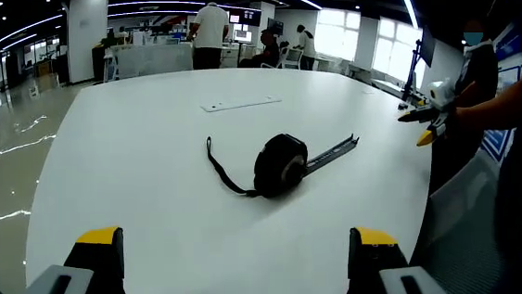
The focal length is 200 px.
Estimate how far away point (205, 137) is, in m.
0.423
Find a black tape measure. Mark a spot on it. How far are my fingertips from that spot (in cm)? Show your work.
Where the fingertips would meet: at (250, 234), depth ≈ 11.6 cm
Black tape measure: at (283, 165), depth ≈ 26.1 cm
Forward = object depth - fingertip depth = 26.1 - 11.6 = 14.5 cm
Right of the fingertips ≈ 4.8 cm
Down from the fingertips ≈ -2.7 cm
Total distance = √(forward² + right² + down²) = √(14.5² + 4.8² + (-2.7)²) = 15.5 cm
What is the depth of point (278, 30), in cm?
478.0
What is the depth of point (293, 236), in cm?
22.8
